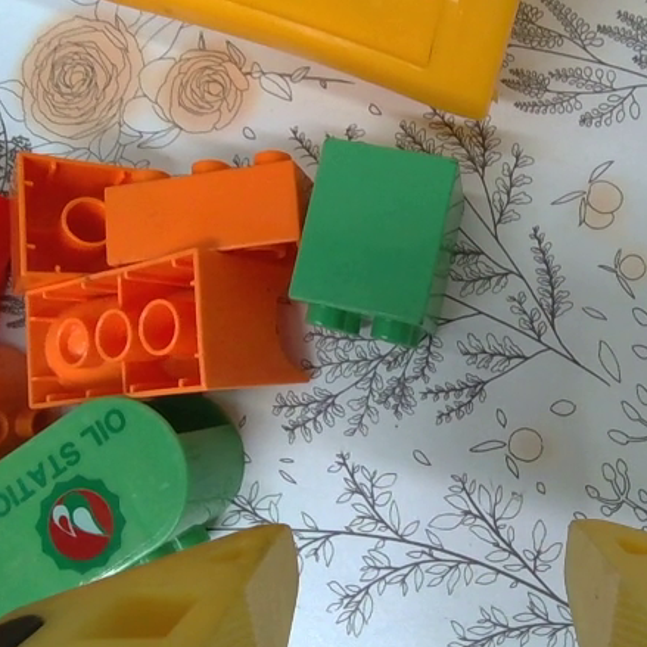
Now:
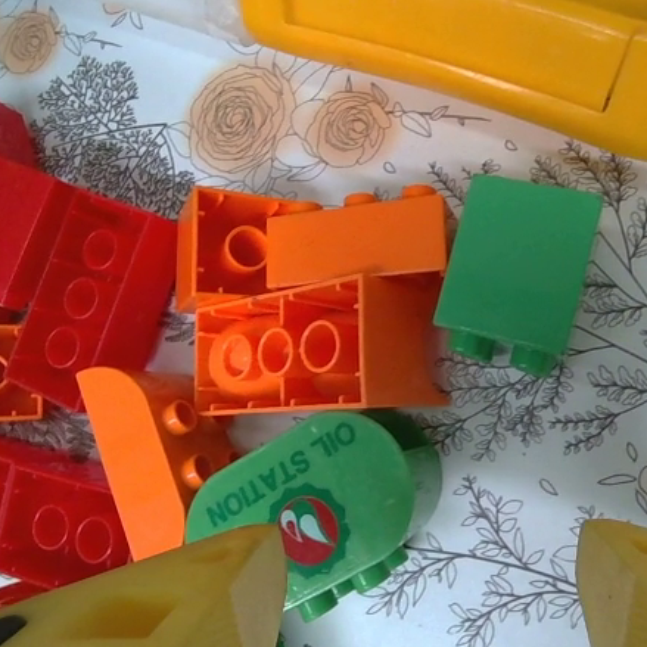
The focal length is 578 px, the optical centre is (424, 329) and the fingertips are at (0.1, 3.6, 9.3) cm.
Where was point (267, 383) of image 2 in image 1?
[107, 369]
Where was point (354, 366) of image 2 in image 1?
[193, 347]
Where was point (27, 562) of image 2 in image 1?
out of view
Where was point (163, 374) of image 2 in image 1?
out of view
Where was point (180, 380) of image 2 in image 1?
[15, 371]
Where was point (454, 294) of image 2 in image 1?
[308, 266]
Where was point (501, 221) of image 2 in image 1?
[355, 189]
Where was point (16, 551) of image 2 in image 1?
out of view
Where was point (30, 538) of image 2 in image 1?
out of view
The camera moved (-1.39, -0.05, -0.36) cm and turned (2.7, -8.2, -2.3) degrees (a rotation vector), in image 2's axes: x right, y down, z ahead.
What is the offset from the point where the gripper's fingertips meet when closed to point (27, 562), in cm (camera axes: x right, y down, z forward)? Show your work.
Same point in image 1: out of view, so can't triangulate
Estimated depth ≈ 16.7 cm
Right of the camera ≈ -11.7 cm
Down from the camera ≈ 6.8 cm
Offset = (right, down, depth) − fingertips = (-11.7, 6.8, 16.7) − (0.1, 3.6, 9.3) = (-11.8, 3.2, 7.4) cm
Between the fingers? no
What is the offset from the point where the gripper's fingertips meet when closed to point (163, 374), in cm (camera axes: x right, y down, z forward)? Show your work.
Same point in image 1: out of view, so can't triangulate
Estimated depth ≈ 17.4 cm
Right of the camera = (x − centre x) × depth / focal length = (163 − 424) × 17.4 / 578 = -7.9 cm
Down from the camera = (y − centre y) × depth / focal length = (374 − 329) × 17.4 / 578 = 1.4 cm
Offset = (right, down, depth) − fingertips = (-7.9, 1.4, 17.4) − (0.1, 3.6, 9.3) = (-8.0, -2.2, 8.1) cm
Between the fingers? no
